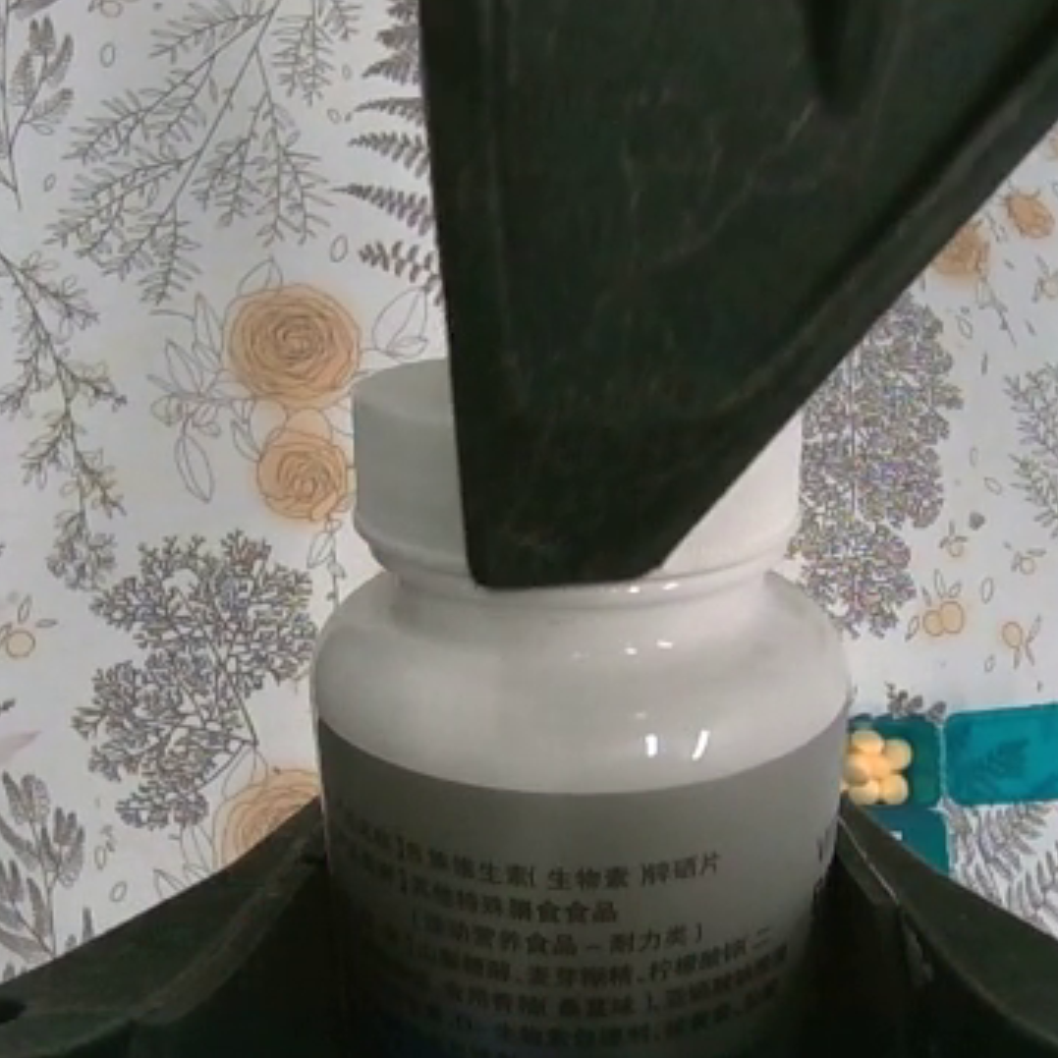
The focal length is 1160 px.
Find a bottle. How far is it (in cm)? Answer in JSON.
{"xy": [579, 779], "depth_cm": 8.9}
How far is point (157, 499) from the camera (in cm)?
32.7
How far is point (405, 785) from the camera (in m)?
0.094
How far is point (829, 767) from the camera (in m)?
0.104
